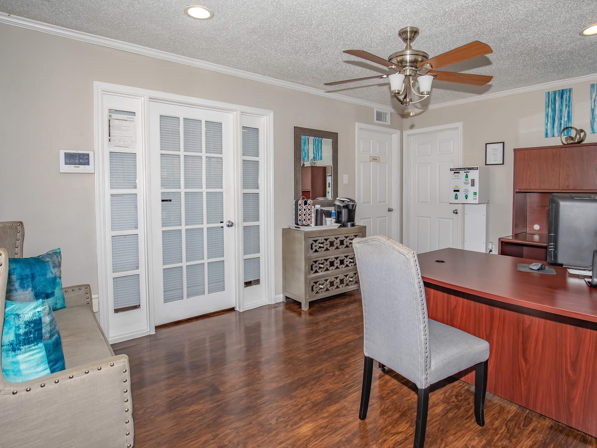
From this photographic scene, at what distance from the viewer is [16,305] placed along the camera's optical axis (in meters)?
1.26

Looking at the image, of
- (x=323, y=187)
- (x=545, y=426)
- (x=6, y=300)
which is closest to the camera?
(x=6, y=300)

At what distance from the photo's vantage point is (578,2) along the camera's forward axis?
222cm

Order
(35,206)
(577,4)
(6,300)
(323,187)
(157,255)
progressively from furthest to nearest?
(323,187), (157,255), (35,206), (577,4), (6,300)

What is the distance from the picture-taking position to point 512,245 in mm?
3844

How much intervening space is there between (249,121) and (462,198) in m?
2.76

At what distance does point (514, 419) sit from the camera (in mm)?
1888

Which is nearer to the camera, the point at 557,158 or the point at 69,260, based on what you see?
the point at 69,260

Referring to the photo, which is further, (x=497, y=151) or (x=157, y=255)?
(x=497, y=151)

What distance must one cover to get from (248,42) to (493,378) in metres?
2.98

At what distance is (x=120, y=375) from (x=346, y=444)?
3.65ft

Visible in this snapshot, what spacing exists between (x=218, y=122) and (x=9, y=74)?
5.26ft

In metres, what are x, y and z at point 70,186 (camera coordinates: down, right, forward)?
(-0.29, -1.76, 2.81)

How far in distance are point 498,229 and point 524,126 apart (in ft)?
4.12

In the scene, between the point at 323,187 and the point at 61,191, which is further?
the point at 323,187

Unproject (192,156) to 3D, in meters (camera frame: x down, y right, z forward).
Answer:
(-0.65, -1.02, 3.47)

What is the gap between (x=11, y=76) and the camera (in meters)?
2.56

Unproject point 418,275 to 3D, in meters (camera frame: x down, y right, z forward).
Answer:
(0.22, 0.52, 1.52)

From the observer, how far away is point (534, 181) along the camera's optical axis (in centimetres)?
376

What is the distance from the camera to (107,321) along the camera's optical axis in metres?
3.01

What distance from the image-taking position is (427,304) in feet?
7.86

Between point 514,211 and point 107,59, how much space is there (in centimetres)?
433

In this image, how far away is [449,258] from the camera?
247cm
